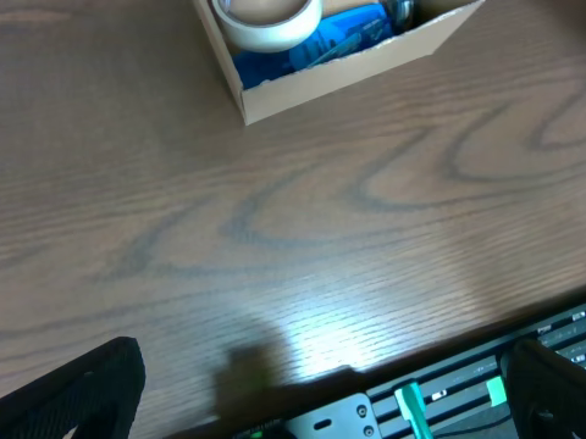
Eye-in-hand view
(1) Give me the fingertip distance to the blue package at (x=355, y=29).
Solution: 13 inches.
